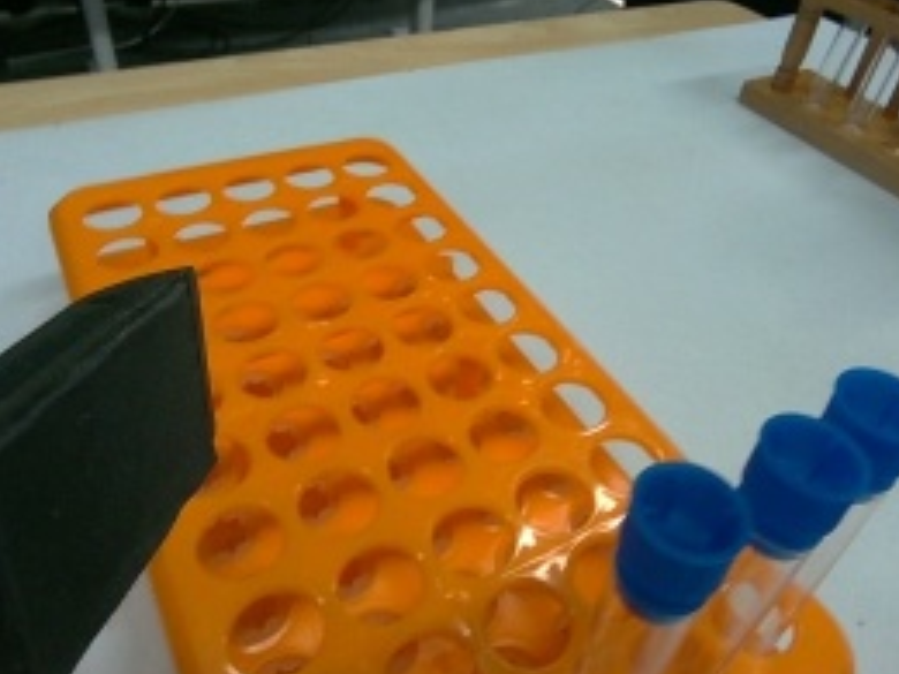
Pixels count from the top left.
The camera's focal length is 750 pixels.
<question>If the goal is to get the blue cap at (686, 527) farther from the photo's vertical midline, should I tap its left or right side?</question>
<answer>left</answer>
<question>Suppose two grippers wait at opposite side edges of the image. Which one, right or left, has the longer reach to the blue cap at (686, 527)?</question>
<answer>left</answer>
